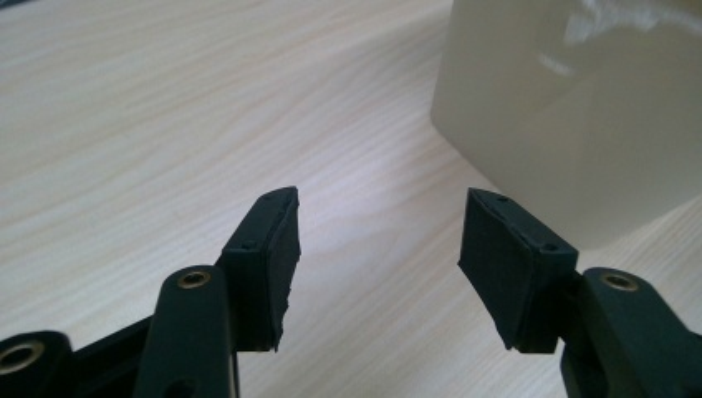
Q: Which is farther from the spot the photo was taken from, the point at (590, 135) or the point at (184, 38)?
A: point at (184, 38)
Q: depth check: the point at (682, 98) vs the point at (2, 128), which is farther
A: point at (2, 128)
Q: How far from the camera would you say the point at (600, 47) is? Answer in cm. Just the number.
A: 10.9
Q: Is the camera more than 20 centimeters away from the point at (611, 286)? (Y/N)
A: N
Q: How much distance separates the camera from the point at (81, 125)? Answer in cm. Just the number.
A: 24.4
